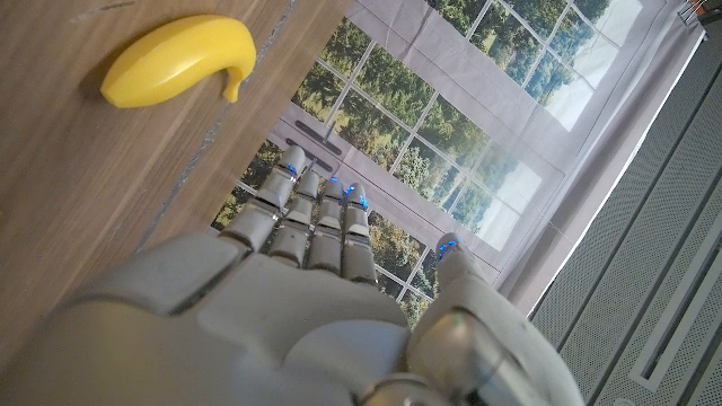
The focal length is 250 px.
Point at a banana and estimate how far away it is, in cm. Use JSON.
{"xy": [181, 59], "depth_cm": 17.5}
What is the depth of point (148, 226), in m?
0.33
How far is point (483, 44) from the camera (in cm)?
66.9
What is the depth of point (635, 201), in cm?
127.8
